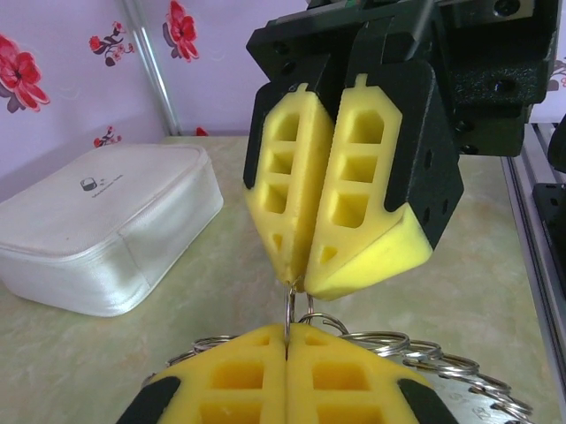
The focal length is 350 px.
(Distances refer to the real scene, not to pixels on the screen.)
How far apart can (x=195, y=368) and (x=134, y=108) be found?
82.6cm

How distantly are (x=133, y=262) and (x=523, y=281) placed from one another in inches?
15.69

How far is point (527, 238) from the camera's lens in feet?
1.256

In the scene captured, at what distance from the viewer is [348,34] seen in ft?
0.363

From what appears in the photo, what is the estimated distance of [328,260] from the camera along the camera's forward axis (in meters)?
0.099

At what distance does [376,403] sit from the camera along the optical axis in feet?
0.190

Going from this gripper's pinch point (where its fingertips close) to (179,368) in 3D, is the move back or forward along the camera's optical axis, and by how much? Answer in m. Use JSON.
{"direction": "back", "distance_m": 0.028}

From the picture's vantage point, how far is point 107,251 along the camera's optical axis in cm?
34.7

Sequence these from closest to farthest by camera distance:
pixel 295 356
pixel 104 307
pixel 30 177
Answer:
pixel 295 356, pixel 104 307, pixel 30 177

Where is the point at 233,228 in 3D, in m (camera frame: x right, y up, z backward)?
(-0.069, -0.023, -0.485)

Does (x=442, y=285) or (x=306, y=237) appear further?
(x=442, y=285)

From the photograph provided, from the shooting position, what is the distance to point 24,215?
0.411 m

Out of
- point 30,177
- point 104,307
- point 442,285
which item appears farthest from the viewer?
point 30,177

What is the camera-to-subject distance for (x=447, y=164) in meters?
0.108

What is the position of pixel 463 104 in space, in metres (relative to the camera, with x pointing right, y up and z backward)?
(0.063, 0.038, -0.121)

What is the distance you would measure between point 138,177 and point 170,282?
0.480ft

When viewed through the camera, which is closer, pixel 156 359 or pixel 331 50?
pixel 331 50

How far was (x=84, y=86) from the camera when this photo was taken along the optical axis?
66.9 cm

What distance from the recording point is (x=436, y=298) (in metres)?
0.335

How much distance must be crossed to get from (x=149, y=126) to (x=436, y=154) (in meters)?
0.833

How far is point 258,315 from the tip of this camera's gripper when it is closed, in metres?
0.269

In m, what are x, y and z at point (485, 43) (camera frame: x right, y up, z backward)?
(0.063, 0.052, -0.107)

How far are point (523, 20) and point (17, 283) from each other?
51.0cm

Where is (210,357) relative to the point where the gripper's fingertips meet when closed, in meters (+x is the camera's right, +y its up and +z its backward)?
(-0.016, -0.001, 0.023)

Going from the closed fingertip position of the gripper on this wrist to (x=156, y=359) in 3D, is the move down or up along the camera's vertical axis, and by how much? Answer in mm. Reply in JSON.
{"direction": "down", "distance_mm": 111}
